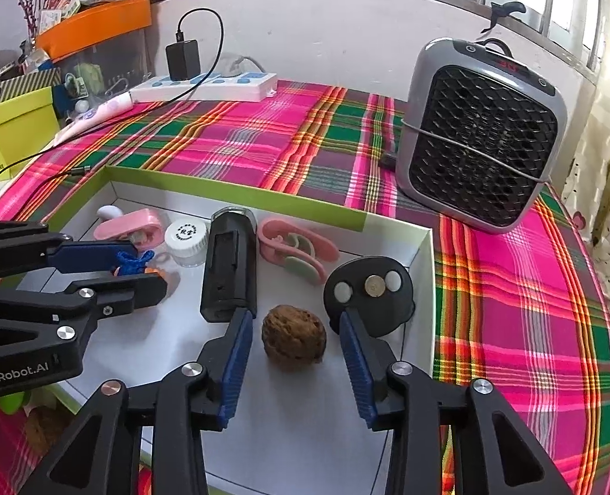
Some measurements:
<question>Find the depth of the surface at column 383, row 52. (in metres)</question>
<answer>0.383</answer>
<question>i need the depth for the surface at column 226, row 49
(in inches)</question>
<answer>17.3</answer>
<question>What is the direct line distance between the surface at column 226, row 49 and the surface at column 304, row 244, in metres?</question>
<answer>0.513</answer>
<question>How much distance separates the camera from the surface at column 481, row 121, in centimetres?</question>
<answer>13.6</answer>
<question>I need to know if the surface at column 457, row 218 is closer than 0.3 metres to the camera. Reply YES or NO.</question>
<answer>YES</answer>
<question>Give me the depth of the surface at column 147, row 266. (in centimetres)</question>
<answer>15.5</answer>
